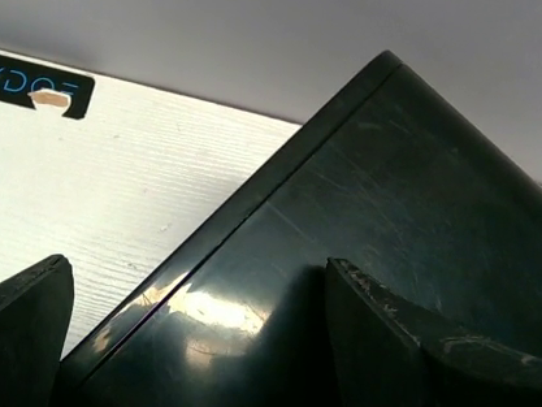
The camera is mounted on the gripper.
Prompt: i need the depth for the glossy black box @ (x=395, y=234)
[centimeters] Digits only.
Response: 16.1

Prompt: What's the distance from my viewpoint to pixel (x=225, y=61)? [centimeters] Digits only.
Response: 32.6

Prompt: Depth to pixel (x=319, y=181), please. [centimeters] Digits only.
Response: 16.0

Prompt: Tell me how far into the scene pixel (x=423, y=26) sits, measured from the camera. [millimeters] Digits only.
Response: 275

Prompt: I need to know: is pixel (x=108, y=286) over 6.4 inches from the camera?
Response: yes

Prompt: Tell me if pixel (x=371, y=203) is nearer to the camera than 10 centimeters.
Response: no

